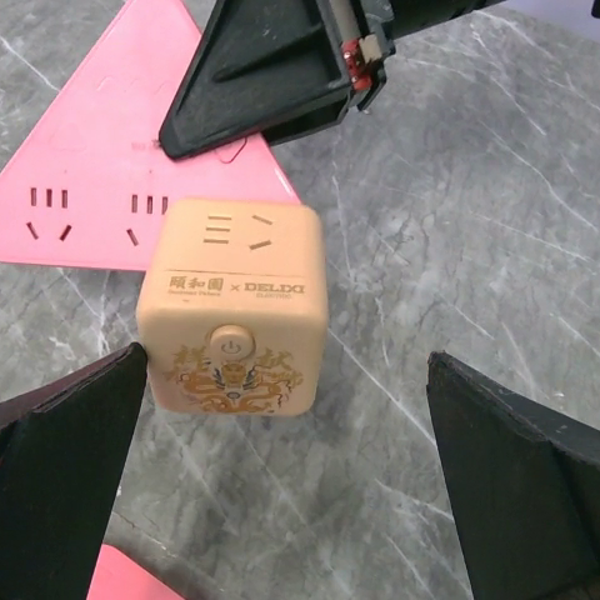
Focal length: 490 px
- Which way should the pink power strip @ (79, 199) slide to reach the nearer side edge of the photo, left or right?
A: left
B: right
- A
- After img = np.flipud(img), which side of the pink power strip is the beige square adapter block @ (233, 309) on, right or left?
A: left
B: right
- B
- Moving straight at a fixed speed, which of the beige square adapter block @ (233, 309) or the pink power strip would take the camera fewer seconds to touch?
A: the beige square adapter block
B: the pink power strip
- A
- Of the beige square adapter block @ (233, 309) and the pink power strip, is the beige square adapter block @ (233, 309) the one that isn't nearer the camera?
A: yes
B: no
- B
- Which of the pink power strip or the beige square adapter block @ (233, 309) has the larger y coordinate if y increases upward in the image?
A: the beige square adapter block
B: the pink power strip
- B
